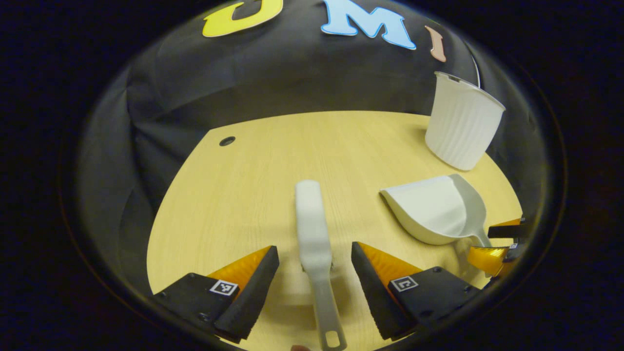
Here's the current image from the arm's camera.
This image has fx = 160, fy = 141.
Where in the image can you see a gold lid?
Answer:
I can't spot any gold lid.
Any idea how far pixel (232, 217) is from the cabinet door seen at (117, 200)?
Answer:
This photo doesn't show any cabinet door.
